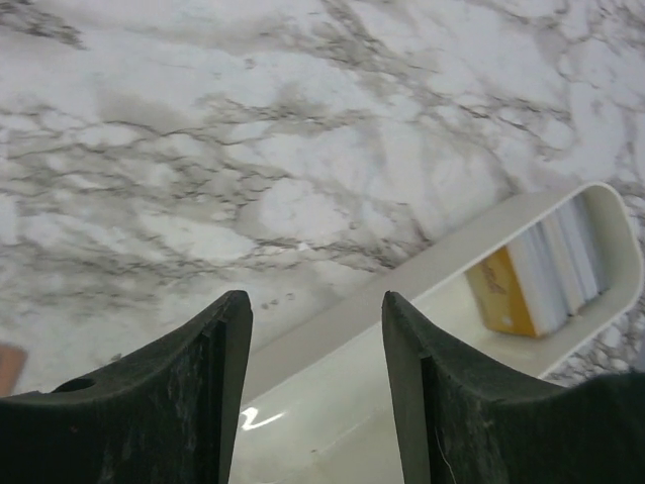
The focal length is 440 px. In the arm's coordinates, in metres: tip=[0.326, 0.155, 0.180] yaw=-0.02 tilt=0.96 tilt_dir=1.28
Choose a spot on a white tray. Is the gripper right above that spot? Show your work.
White tray: at (316, 433)
Going straight down, the gripper lands at: (239, 282)
Gap right in the image ≈ 0.055 m
Gap up in the image ≈ -0.114 m
Image right, in the arm's axes = (cos(yaw), sin(yaw)) = (cos(-0.02), sin(-0.02)) = (1.000, -0.020)
Image up, in the arm's axes = (-sin(yaw), cos(yaw)) = (0.020, 1.000)
Move = gap right × image right + gap up × image up = 0.055 × (1.000, -0.020) + (-0.114) × (0.020, 1.000) = (0.053, -0.115) m
Target = tip + move = (0.326, 0.155) + (0.053, -0.115) = (0.379, 0.040) m
Distance to move = √(0.053² + (-0.115)²) = 0.127 m
Lined up (within 0.02 m)? 0.127 ≥ 0.02, so no
